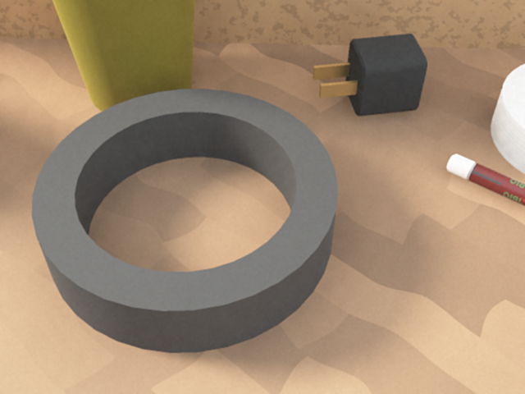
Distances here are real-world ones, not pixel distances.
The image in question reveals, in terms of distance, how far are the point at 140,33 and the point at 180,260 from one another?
88 millimetres

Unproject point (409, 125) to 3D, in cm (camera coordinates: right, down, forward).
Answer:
(6.3, -3.0, 28.9)

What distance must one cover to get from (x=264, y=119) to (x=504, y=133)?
9.8 cm

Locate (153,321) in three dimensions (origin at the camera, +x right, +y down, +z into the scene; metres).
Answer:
(-0.033, 0.037, 0.202)

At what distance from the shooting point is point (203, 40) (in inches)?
13.04

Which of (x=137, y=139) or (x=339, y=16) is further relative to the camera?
(x=339, y=16)

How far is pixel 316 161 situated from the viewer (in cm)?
24.0

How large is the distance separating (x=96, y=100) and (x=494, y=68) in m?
0.183

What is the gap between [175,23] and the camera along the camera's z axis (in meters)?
0.264

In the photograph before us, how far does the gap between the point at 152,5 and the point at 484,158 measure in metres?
0.145

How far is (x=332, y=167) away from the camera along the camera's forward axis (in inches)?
9.38

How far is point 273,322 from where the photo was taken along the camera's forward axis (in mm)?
219

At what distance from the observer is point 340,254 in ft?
0.795

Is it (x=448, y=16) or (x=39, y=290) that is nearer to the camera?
(x=39, y=290)

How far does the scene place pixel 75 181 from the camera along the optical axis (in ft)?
0.766

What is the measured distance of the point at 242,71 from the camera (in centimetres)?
31.6

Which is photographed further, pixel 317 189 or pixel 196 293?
pixel 317 189
